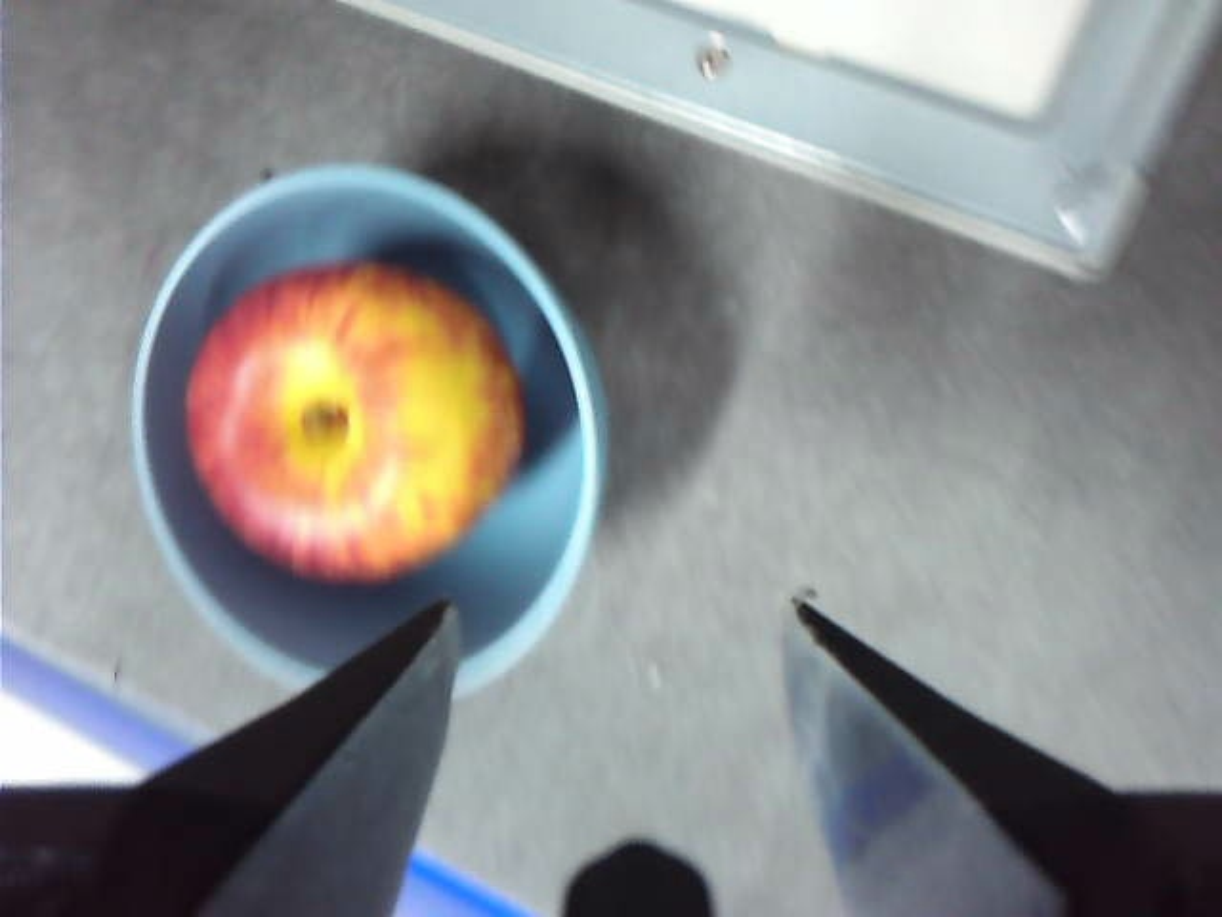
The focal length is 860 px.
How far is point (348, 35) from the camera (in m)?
0.243
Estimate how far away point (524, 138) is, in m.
0.234
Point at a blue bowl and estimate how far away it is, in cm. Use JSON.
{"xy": [506, 577], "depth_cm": 22.5}
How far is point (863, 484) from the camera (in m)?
0.223
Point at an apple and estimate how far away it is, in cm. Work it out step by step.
Location: (358, 415)
Endpoints: (207, 490), (501, 343)
Span in pixels = sqrt((501 - 207)**2 + (490 - 343)**2) = 329 px
Real span ~ 7.6 cm
Distance from the camera = focal length * real span / span in pixels = 860 * 7.6 / 329 = 19.9 cm
